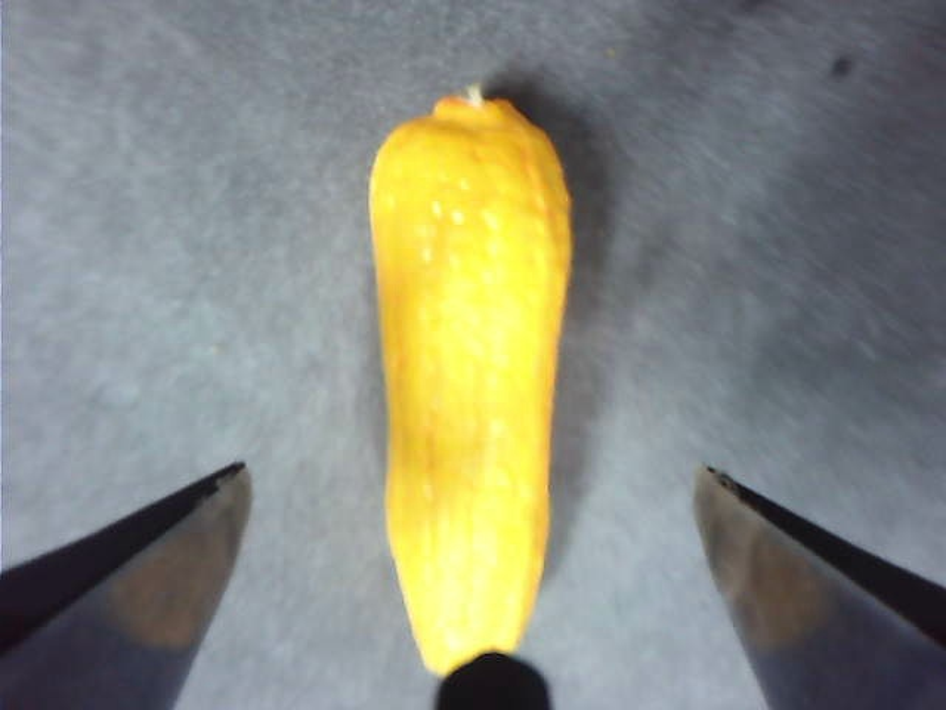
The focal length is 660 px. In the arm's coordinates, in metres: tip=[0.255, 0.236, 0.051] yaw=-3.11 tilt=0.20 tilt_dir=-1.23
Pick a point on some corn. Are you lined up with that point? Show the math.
Corn: at (470, 372)
Spot straight below the gripper: (484, 476)
Gap right in the picture ~ -0.003 m
Gap up in the picture ~ 0.022 m
Picture right, in the arm's axes = (cos(yaw), sin(yaw)) = (cos(-3.11), sin(-3.11)) = (-1.000, -0.032)
Picture up, in the arm's axes = (-sin(yaw), cos(yaw)) = (0.032, -1.000)
Move = gap right * picture right + gap up * picture up = -0.003 * (-1.000, -0.032) + 0.022 * (0.032, -1.000) = (0.004, -0.022) m
New position = tip + move = (0.255, 0.236) + (0.004, -0.022) = (0.259, 0.214) m
Length of the move = sqrt(0.004**2 + (-0.022)**2) = 0.022 m
Lined up (within 0.02 m)? 0.022 >= 0.02, so no
